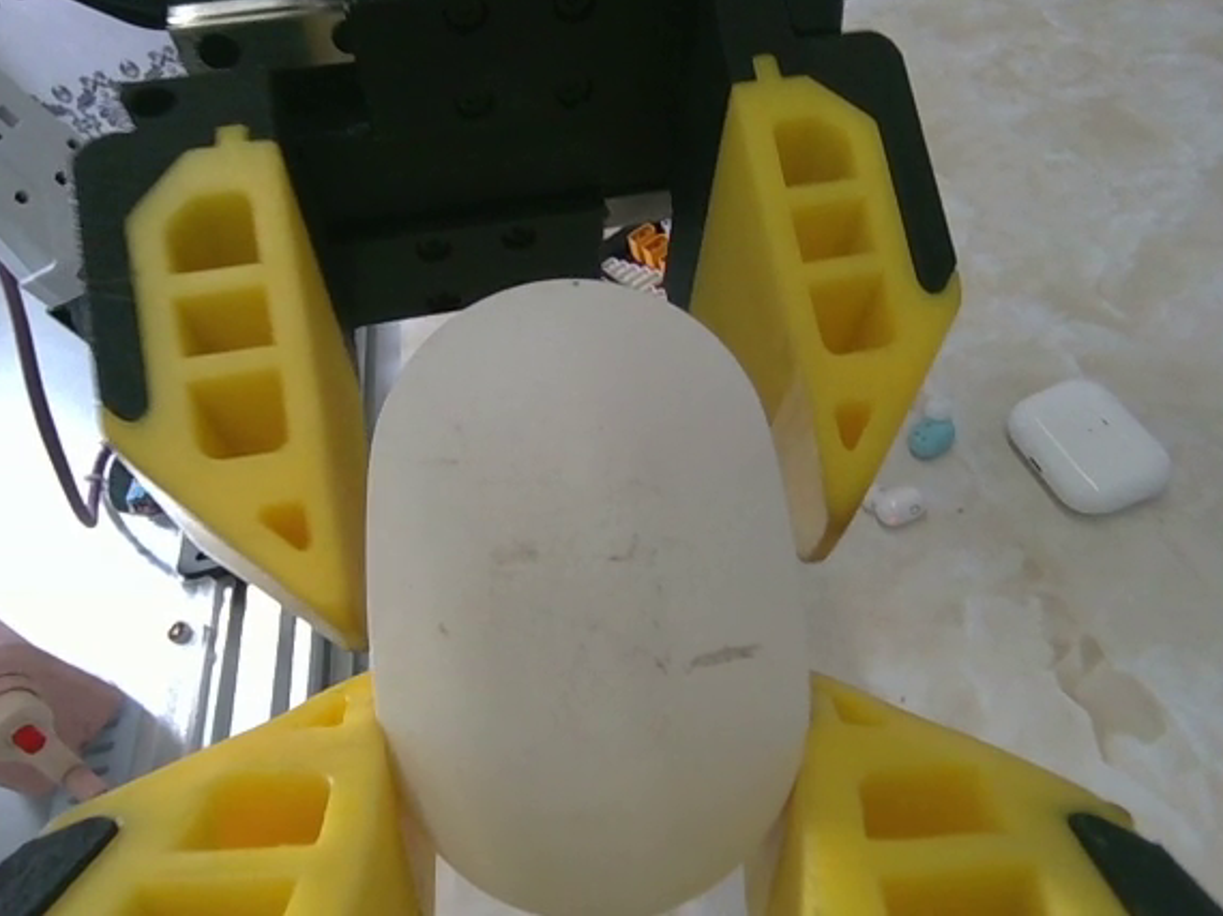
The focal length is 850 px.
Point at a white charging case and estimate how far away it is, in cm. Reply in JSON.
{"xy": [1076, 434], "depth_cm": 34.7}
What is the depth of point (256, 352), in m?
0.101
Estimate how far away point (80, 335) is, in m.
0.387
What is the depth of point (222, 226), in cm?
10.9
